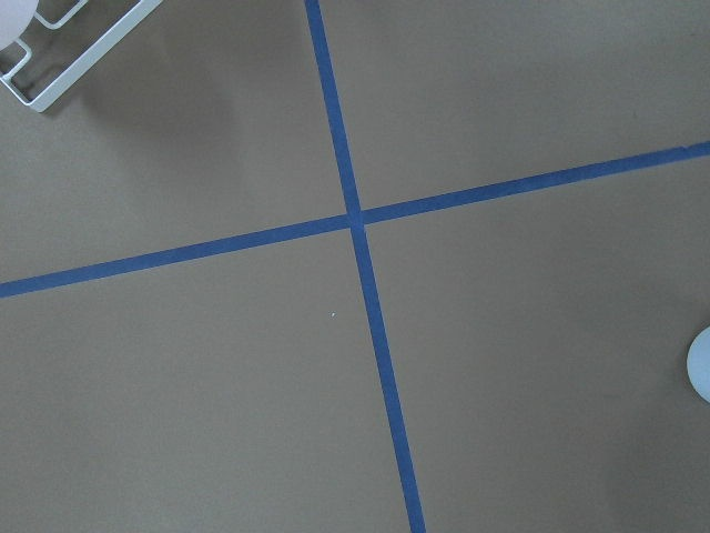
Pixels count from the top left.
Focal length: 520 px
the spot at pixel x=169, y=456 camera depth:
357 mm.
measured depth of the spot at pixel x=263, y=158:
363 mm.
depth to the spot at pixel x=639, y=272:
354 mm.
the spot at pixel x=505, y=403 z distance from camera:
354 mm.
